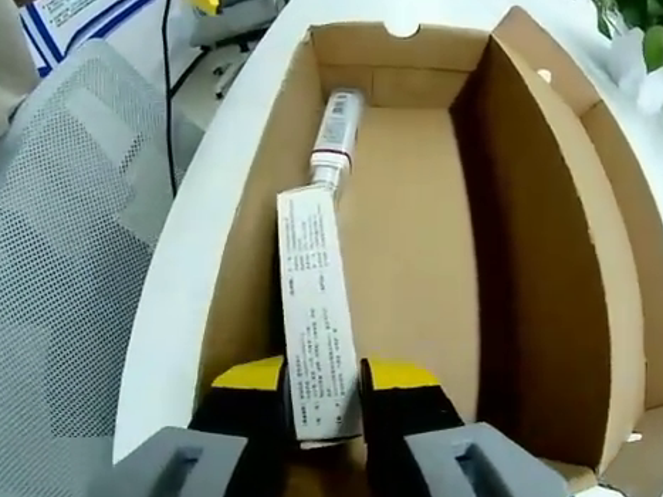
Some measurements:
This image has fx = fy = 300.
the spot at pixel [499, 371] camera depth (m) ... 0.15
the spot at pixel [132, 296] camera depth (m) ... 0.22
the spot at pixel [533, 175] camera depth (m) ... 0.14
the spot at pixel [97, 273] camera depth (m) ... 0.19
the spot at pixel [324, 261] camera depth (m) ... 0.13
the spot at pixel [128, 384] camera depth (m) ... 0.17
